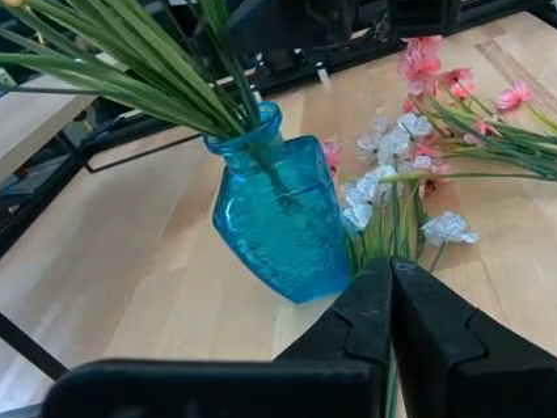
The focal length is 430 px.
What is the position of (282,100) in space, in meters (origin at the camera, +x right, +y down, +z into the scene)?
(0.007, -0.159, 0.624)

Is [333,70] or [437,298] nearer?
[437,298]

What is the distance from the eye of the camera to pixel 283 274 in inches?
10.78

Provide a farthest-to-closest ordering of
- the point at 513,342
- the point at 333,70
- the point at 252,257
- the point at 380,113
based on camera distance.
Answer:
the point at 333,70 → the point at 380,113 → the point at 252,257 → the point at 513,342

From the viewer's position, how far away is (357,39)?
628 millimetres

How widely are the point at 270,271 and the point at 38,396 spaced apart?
20.1 centimetres

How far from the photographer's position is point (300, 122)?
54.0cm

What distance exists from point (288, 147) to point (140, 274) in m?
0.226

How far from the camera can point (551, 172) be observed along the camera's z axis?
0.932ft

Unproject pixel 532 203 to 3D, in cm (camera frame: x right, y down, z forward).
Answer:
(17.7, -0.4, 27.4)

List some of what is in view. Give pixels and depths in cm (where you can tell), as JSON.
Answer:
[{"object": "white-bloomed stem", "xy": [396, 214], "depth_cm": 30.0}, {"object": "turquoise patterned glass vase", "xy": [275, 214]}]

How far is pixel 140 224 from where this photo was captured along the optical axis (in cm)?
48.7

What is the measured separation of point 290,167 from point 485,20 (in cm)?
49.2

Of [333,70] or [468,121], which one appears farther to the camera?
[333,70]

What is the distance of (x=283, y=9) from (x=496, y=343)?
193 millimetres

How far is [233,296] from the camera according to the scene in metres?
0.329

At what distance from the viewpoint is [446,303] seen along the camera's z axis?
74mm

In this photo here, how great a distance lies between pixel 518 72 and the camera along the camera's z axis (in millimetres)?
422
